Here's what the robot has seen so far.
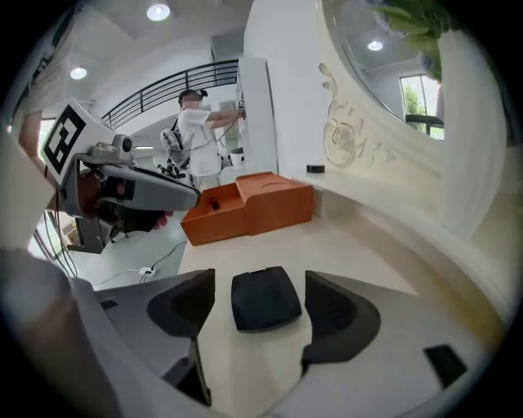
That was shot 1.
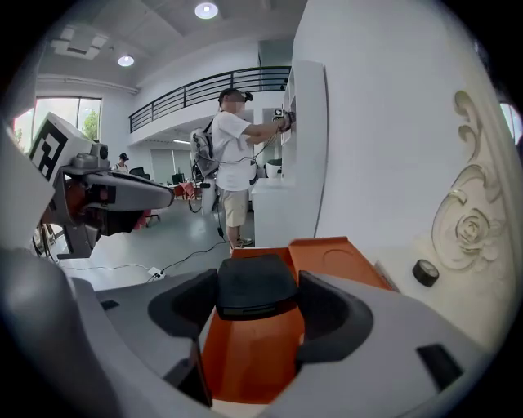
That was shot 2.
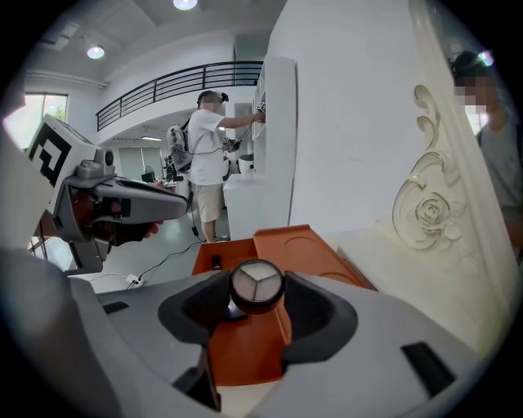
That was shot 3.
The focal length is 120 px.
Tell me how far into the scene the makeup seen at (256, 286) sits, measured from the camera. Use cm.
The depth is 9.5 cm.
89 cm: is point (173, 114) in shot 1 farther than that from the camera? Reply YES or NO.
YES
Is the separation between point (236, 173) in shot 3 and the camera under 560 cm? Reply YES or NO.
YES
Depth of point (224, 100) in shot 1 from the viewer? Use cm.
224.8 cm, roughly.
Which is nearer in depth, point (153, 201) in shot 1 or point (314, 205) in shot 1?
It looks like point (153, 201) in shot 1 is nearer.
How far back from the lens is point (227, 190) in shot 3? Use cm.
Its depth is about 99.2 cm.
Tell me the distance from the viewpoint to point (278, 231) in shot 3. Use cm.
It's about 27.0 cm away.
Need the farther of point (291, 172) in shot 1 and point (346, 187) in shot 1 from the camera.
Looks like point (291, 172) in shot 1.
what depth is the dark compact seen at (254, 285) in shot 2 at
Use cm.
10.1 cm.
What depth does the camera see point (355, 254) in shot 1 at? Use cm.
Depth: 16.0 cm.
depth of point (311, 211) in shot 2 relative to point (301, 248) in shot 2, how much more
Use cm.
by 80.8 cm
